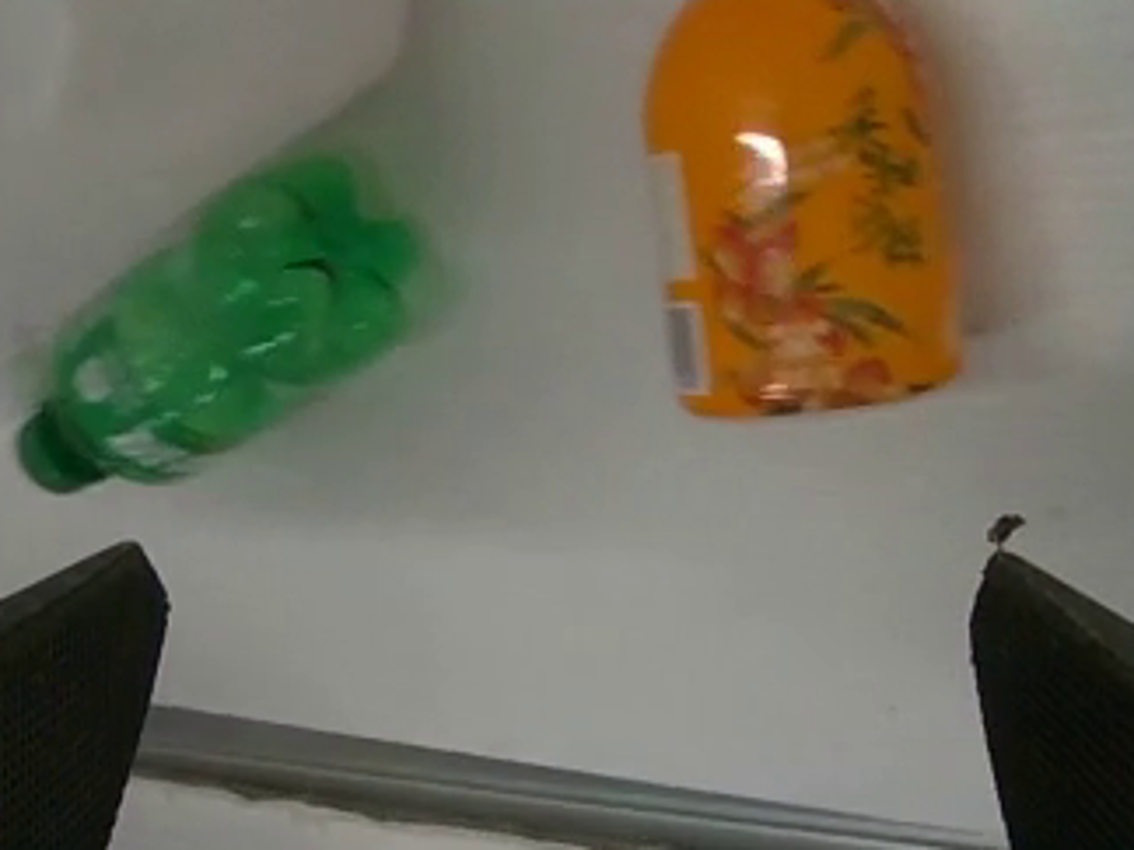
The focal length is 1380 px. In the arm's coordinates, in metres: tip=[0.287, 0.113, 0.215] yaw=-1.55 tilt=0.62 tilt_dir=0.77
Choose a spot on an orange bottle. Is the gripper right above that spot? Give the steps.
Orange bottle: at (789, 176)
Spot straight below the gripper: (918, 214)
Error right in the image ≈ -0.024 m
Error up in the image ≈ 0.006 m
Image right, in the arm's axes = (cos(yaw), sin(yaw)) = (cos(-1.55), sin(-1.55)) = (0.021, -1.000)
Image up, in the arm's axes = (-sin(yaw), cos(yaw)) = (1.000, 0.021)
Move = error right × image right + error up × image up = -0.024 × (0.021, -1.000) + 0.006 × (1.000, 0.021) = (0.005, 0.024) m
Goal = tip + move = (0.287, 0.113) + (0.005, 0.024) = (0.292, 0.137) m
Length of the move = √(0.005² + 0.024²) = 0.025 m
Lined up (within 0.02 m)? 0.025 ≥ 0.02, so no
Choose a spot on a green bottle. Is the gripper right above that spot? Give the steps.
Green bottle: at (218, 341)
Spot straight below the gripper: (918, 214)
Error right in the image ≈ -0.185 m
Error up in the image ≈ -0.062 m
Image right, in the arm's axes = (cos(yaw), sin(yaw)) = (cos(-1.55), sin(-1.55)) = (0.021, -1.000)
Image up, in the arm's axes = (-sin(yaw), cos(yaw)) = (1.000, 0.021)
Move = error right × image right + error up × image up = -0.185 × (0.021, -1.000) + (-0.062) × (1.000, 0.021) = (-0.066, 0.184) m
Goal = tip + move = (0.287, 0.113) + (-0.066, 0.184) = (0.221, 0.297) m
Length of the move = √((-0.066)² + 0.184²) = 0.195 m
Lined up (within 0.02 m)? 0.195 ≥ 0.02, so no
